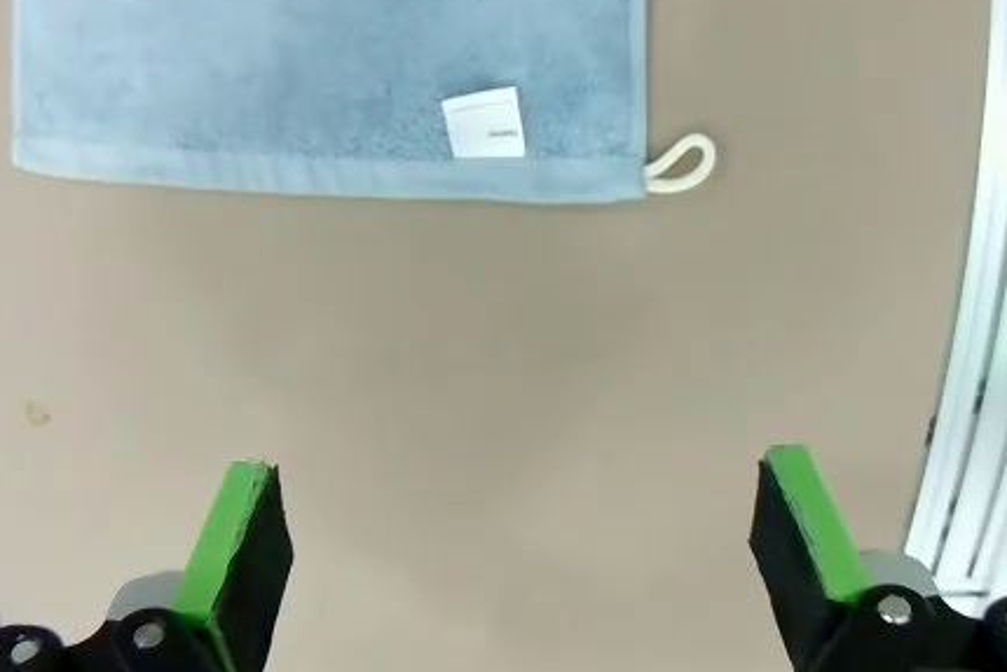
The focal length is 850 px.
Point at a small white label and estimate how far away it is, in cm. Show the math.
Position in the image: (483, 120)
Edge pixels: (448, 131), (520, 121)
Apparent size = sqrt((520 - 448)^2 + (131 - 121)^2) = 73 px
Actual size ≈ 3.2 cm
Depth = focal length * actual size / apparent size = 850 * 3.2 / 73 = 37.3 cm
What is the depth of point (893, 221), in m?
0.342
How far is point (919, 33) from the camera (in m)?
0.321
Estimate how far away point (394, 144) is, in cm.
37.5
